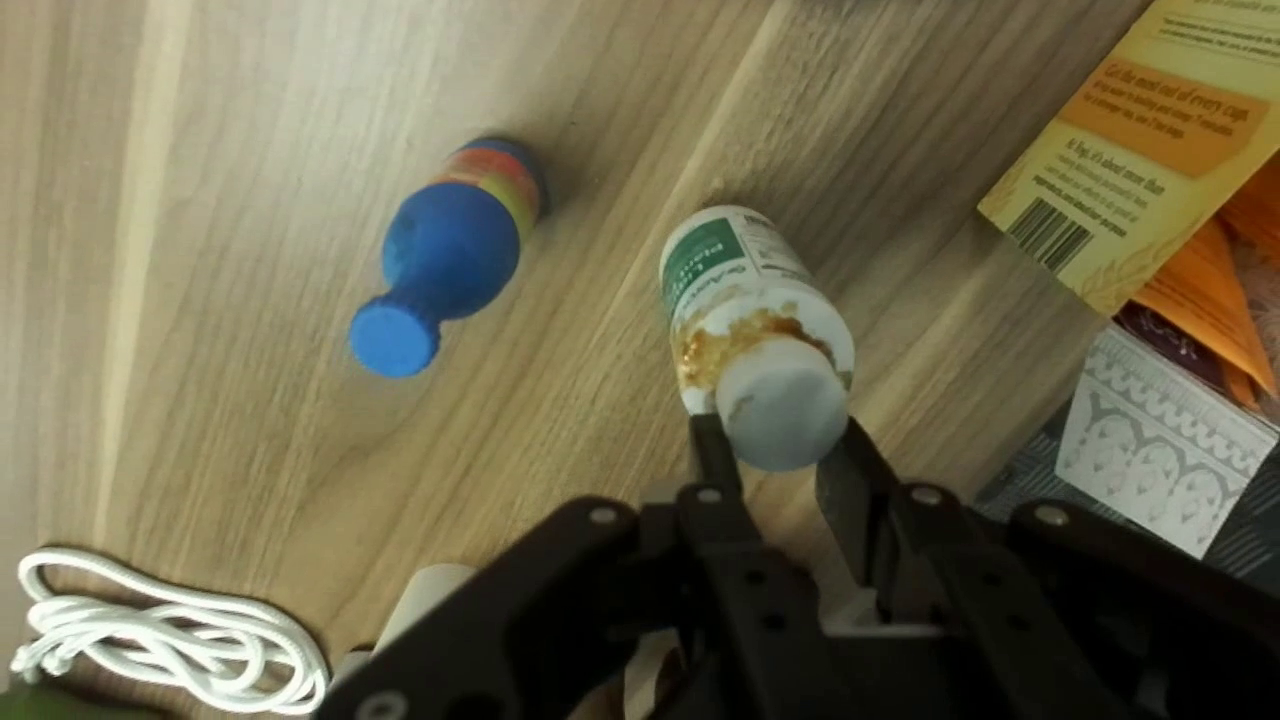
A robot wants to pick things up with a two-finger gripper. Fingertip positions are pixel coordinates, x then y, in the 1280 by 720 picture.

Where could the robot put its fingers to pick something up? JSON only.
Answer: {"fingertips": [[339, 242], [523, 300]]}

